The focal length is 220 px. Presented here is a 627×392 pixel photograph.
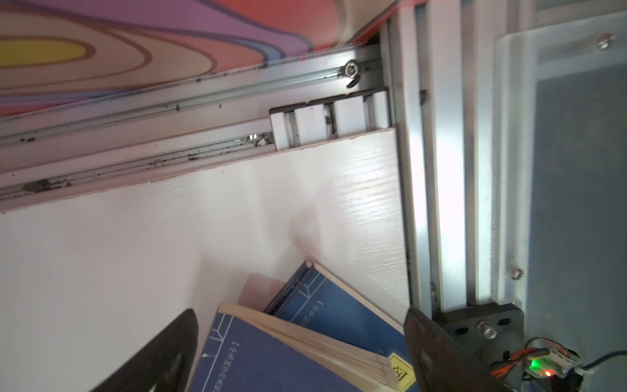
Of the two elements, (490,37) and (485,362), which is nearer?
(490,37)

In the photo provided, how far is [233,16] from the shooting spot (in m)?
0.101

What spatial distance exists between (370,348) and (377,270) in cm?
5.3

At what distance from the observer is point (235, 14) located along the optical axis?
100 millimetres

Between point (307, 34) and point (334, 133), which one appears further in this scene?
point (334, 133)

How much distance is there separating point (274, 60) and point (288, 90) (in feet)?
0.073

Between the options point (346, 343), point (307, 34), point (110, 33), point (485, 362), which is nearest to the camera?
point (110, 33)

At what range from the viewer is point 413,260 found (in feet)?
0.576

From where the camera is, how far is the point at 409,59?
0.144m

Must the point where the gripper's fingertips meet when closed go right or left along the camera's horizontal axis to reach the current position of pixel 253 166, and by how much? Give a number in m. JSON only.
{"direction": "left", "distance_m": 0.035}

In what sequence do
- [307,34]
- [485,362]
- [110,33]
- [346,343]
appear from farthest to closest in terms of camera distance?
[485,362]
[346,343]
[307,34]
[110,33]

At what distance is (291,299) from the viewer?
0.502ft

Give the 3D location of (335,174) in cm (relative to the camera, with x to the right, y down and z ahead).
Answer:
(2.3, -1.4, 15.7)

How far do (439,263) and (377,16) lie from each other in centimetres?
17.1

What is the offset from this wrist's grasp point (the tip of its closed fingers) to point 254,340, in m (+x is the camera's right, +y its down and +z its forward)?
(-0.032, 0.038, 0.048)

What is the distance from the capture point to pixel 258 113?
176 mm

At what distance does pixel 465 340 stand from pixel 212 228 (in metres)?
0.219

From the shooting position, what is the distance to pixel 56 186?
168 millimetres

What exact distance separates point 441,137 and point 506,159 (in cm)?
5.0

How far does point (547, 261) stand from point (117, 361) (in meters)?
0.358

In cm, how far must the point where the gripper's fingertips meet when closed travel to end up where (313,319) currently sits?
6.8

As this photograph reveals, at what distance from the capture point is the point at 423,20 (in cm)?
13.9

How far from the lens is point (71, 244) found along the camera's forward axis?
157mm

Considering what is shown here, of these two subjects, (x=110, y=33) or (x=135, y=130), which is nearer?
(x=110, y=33)

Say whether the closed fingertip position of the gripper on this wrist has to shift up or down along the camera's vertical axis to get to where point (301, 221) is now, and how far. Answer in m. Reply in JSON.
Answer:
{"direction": "up", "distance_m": 0.032}

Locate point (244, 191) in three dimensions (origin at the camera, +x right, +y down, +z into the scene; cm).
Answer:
(-4.2, -0.3, 15.6)

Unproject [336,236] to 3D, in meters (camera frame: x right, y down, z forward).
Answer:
(0.026, 0.029, 0.167)
